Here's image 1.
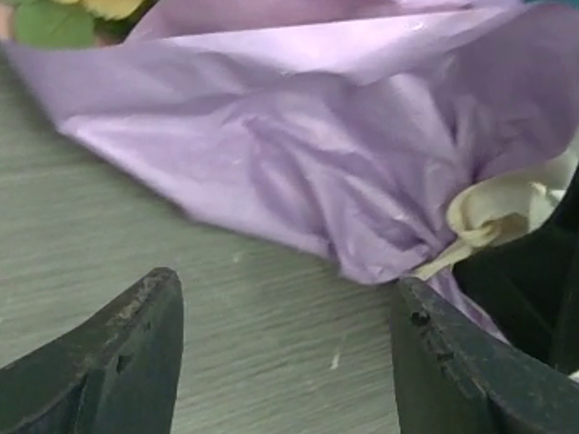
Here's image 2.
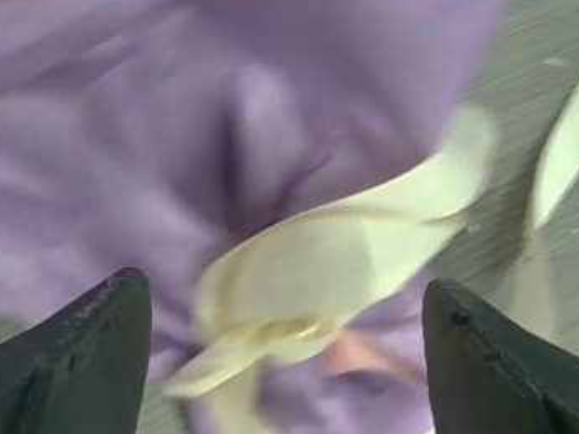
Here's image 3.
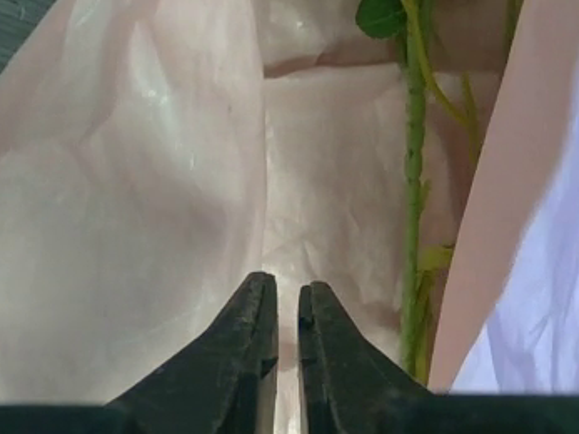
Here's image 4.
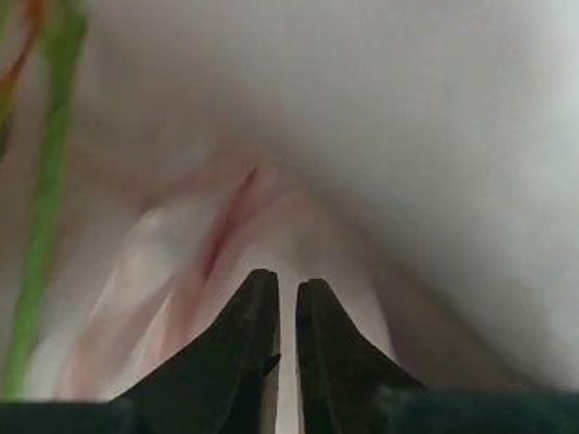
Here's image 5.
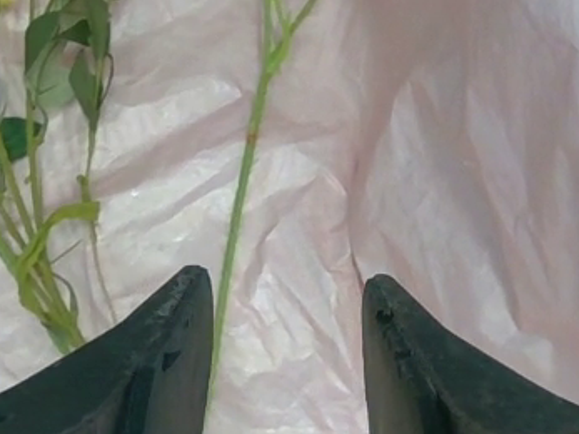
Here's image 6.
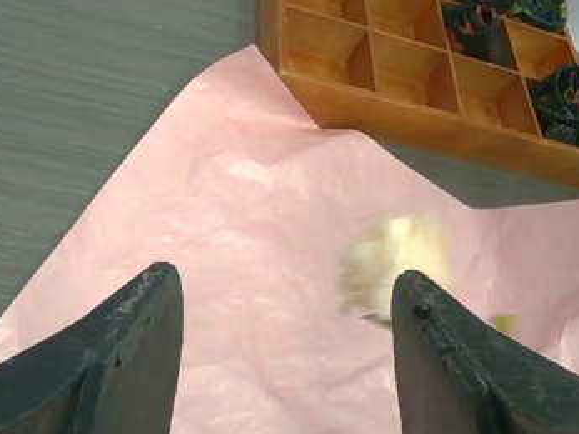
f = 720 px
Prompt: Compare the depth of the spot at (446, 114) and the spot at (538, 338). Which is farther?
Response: The spot at (446, 114)

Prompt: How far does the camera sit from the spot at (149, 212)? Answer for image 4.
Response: 19.2 centimeters

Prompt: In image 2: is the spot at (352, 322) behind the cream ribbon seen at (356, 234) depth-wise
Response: Yes

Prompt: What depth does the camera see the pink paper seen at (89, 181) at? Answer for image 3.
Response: 18.2 centimeters

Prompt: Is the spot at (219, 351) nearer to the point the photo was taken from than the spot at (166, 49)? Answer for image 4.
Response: Yes

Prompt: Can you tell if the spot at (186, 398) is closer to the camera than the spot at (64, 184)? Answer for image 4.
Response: Yes

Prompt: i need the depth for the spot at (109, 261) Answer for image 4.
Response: 19.0 centimeters

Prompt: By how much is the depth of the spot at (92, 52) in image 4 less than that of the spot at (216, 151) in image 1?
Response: 14.0 centimeters

